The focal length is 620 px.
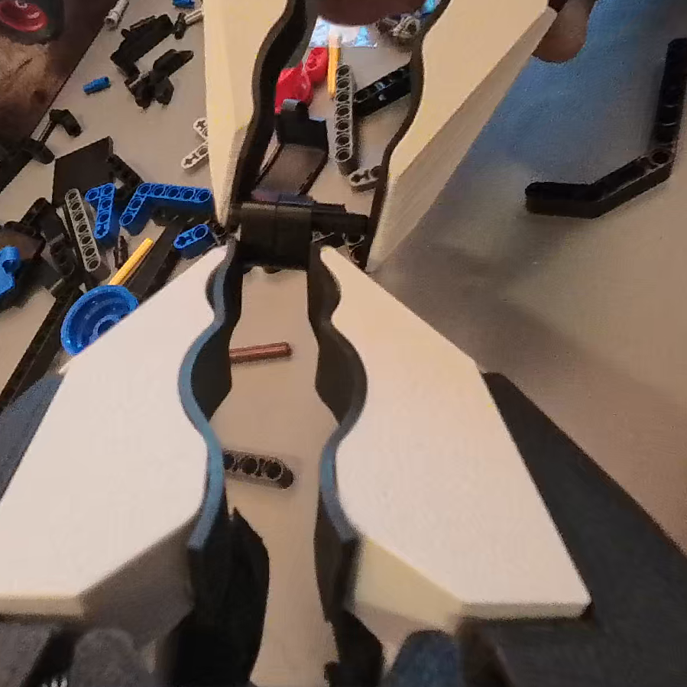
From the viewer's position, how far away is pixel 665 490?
16.3 cm

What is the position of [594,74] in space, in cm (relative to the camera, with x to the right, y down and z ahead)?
(8.9, -9.8, 22.9)

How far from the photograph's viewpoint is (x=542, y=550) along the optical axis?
73 millimetres

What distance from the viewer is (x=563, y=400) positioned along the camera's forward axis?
17.9 centimetres

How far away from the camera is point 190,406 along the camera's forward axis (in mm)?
89

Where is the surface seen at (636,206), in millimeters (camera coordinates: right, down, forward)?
(89, -44, 201)

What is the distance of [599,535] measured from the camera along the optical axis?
75mm

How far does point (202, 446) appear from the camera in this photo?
8.0 cm

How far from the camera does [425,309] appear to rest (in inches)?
8.02

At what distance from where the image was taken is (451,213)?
218 millimetres

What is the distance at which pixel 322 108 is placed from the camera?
10.25 inches

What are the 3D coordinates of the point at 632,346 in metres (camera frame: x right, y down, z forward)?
(0.078, 0.000, 0.182)
